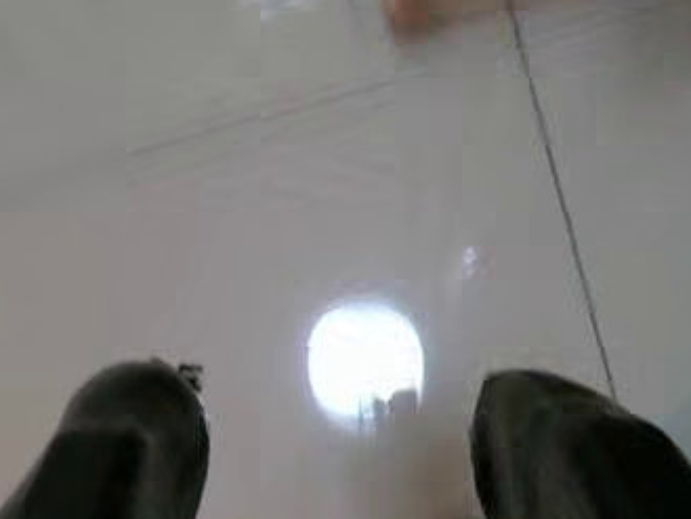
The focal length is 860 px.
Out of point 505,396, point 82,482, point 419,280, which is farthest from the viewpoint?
point 419,280

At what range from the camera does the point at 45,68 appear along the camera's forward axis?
790 mm

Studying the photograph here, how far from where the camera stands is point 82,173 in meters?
0.766

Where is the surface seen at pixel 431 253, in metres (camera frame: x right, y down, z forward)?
(0.072, -0.005, 0.717)

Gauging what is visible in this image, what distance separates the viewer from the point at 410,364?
0.697 m

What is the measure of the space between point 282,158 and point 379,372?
20.3cm

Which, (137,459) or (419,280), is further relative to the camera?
(419,280)

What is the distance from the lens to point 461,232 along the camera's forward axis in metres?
0.720

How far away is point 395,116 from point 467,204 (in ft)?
0.318

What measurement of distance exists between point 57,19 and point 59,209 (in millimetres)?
185

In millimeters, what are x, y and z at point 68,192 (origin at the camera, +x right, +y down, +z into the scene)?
(-253, -62, 765)

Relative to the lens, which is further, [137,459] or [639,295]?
[639,295]

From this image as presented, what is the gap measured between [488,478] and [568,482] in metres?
0.023

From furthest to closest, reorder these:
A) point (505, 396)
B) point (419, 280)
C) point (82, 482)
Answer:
point (419, 280), point (505, 396), point (82, 482)

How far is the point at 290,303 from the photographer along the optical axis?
0.719m

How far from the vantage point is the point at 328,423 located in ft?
2.285

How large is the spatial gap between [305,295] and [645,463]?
648 mm

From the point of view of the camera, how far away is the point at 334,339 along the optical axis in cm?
70.6

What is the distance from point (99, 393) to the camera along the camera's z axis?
8.5 cm

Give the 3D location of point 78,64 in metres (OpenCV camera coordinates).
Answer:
(-0.249, -0.183, 0.788)

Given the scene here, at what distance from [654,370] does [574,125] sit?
0.720ft

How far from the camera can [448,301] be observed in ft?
2.328

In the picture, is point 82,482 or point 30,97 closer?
point 82,482
